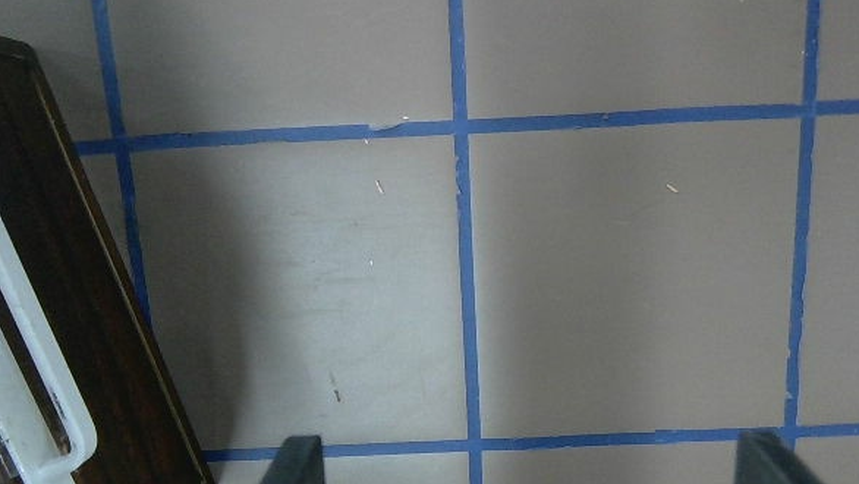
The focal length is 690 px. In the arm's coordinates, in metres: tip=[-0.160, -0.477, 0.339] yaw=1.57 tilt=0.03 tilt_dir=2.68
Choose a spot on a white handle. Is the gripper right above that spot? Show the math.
White handle: pixel (46, 470)
Going straight down, the gripper lands at: (500, 253)
Offset right in the image ≈ -0.235 m
Offset up in the image ≈ -0.085 m
Image right, in the arm's axes = (cos(yaw), sin(yaw)) = (cos(1.57), sin(1.57)) = (0.001, 1.000)
Image up, in the arm's axes = (-sin(yaw), cos(yaw)) = (-1.000, 0.001)
Move = offset right * image right + offset up * image up = -0.235 * (0.001, 1.000) + (-0.085) * (-1.000, 0.001) = (0.085, -0.235) m
Goal = tip + move = (-0.160, -0.477) + (0.085, -0.235) = (-0.075, -0.712) m
Distance to move = sqrt(0.085^2 + (-0.235)^2) = 0.250 m
Lined up (within 0.02 m)? 0.250 >= 0.02, so no
